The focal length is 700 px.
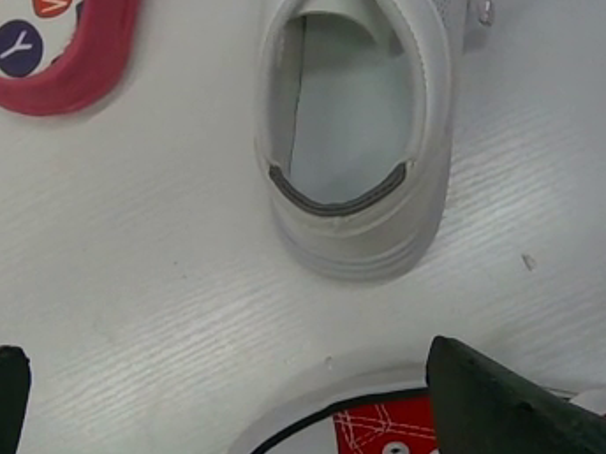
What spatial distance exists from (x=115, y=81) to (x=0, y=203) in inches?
3.29

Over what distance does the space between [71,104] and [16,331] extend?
112 millimetres

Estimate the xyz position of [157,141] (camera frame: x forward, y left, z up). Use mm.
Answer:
(323, 68, 40)

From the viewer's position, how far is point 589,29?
11.65 inches

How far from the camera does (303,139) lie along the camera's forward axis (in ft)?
1.019

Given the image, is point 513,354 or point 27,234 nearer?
point 513,354

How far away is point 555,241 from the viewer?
0.288 metres

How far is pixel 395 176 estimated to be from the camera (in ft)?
0.722

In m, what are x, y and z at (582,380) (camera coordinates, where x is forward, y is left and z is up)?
(0.280, -0.110, -0.061)

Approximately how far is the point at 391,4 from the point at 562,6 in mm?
100

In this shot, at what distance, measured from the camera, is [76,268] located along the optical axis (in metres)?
0.323

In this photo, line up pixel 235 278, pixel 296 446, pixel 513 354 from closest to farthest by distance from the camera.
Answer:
1. pixel 296 446
2. pixel 513 354
3. pixel 235 278

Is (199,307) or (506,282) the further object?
(199,307)

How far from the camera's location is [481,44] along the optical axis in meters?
0.303

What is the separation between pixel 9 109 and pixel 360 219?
0.621ft

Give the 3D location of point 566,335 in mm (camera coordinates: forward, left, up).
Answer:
(283, -105, -44)

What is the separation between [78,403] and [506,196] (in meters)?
0.212

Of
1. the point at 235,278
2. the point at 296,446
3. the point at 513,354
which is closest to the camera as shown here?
the point at 296,446

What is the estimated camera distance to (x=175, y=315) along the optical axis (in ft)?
1.025

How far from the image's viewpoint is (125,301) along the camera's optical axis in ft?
1.041

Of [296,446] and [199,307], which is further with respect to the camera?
[199,307]

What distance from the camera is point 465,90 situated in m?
0.302

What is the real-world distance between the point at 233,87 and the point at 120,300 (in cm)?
11.1
